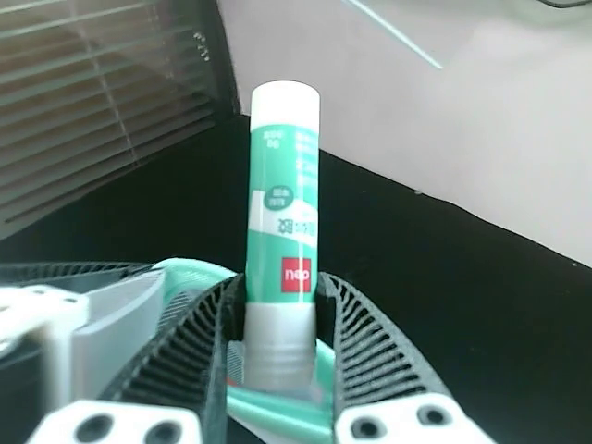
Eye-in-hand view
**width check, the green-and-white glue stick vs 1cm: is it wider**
Yes

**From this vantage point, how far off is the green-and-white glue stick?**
12.6cm

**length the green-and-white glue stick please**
9.7cm

